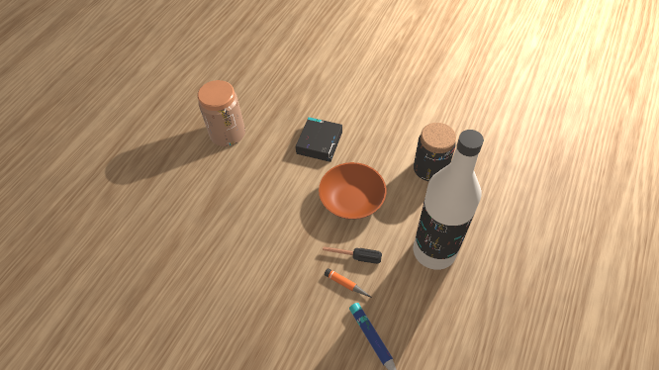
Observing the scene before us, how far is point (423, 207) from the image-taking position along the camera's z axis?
0.76m

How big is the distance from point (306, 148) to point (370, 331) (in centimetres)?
37.3

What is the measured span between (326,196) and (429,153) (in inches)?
7.91

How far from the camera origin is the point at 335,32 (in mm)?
1205

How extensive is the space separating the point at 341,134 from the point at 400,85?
186 mm

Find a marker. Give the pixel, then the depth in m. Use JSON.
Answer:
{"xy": [344, 282], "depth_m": 0.832}

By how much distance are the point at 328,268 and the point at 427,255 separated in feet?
0.55

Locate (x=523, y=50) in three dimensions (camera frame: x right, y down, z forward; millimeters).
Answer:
(442, -304, 1154)

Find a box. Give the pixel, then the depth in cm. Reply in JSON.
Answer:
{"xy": [319, 139], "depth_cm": 98.8}

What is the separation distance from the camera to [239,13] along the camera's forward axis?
1.25 metres

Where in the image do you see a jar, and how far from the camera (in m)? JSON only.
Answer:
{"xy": [221, 113], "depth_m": 0.935}

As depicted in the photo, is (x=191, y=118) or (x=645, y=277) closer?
(x=645, y=277)

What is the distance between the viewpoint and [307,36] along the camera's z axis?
1.20 m

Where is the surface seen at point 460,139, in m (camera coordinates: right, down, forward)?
(0.162, -0.056, 0.627)

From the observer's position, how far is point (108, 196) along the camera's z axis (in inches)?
37.68

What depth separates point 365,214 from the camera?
2.966 feet

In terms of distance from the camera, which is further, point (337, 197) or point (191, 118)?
point (191, 118)

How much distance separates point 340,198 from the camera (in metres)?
0.94

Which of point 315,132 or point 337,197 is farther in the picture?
point 315,132

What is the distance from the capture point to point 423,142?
88.4 centimetres
